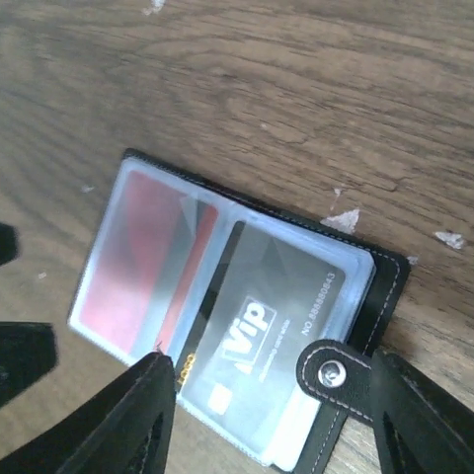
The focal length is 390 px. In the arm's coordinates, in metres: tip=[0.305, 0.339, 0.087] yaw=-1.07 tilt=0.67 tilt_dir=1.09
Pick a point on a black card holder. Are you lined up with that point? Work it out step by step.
Black card holder: at (384, 290)
Going straight down, the gripper lands at: (320, 348)
Offset right in the picture ≈ 0.019 m
Offset up in the picture ≈ 0.019 m
Picture right, in the arm's axes = (cos(yaw), sin(yaw)) = (cos(-1.07), sin(-1.07)) = (0.480, -0.877)
Picture up, in the arm's axes = (-sin(yaw), cos(yaw)) = (0.877, 0.480)
Move = offset right * picture right + offset up * picture up = 0.019 * (0.480, -0.877) + 0.019 * (0.877, 0.480) = (0.026, -0.008) m
Target = tip + move = (0.305, 0.339) + (0.026, -0.008) = (0.331, 0.331) m
Distance to move = sqrt(0.026^2 + (-0.008)^2) = 0.027 m
Lined up (within 0.02 m)? 0.027 >= 0.02, so no
